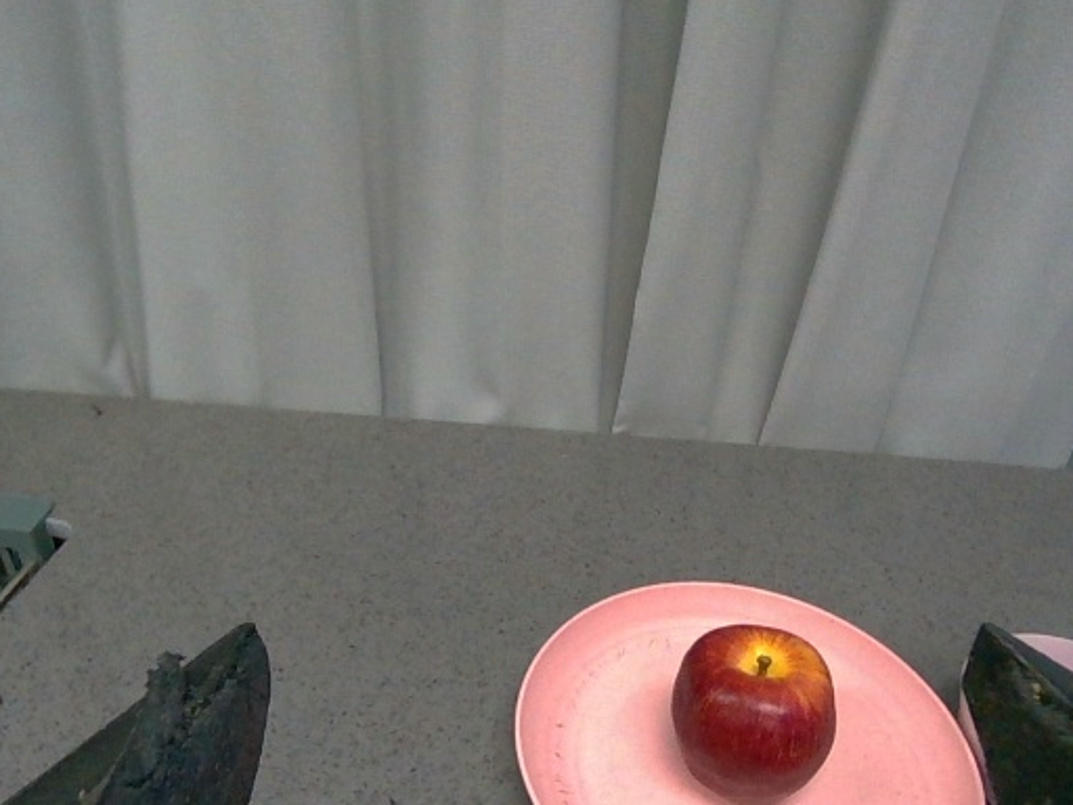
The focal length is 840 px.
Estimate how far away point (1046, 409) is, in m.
0.696
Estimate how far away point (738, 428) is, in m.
0.724
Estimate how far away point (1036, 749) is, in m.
0.085
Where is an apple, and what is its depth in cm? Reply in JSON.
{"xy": [753, 694], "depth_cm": 37.6}
